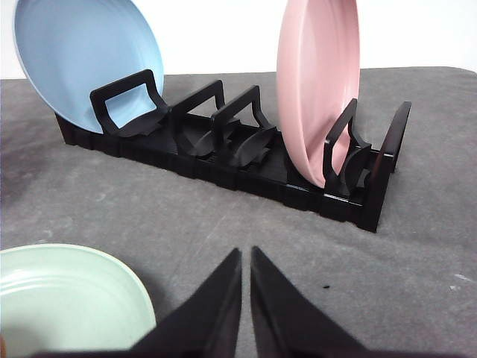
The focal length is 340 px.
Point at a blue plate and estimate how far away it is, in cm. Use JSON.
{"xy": [78, 64], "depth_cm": 42.3}
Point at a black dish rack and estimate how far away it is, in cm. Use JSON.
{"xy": [246, 160], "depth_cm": 36.8}
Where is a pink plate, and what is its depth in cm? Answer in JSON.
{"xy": [317, 83], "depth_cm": 34.8}
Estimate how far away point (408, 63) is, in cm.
66.8
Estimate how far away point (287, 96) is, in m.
0.240
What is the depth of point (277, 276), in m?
0.101
